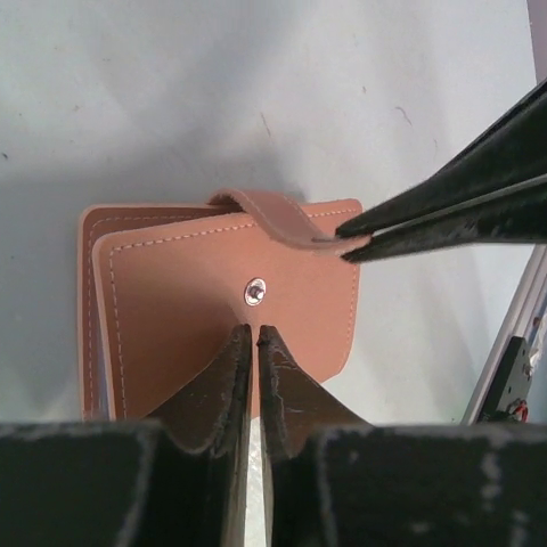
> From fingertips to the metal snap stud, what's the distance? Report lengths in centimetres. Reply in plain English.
Distance from the fingertips to the metal snap stud: 1.2 centimetres.
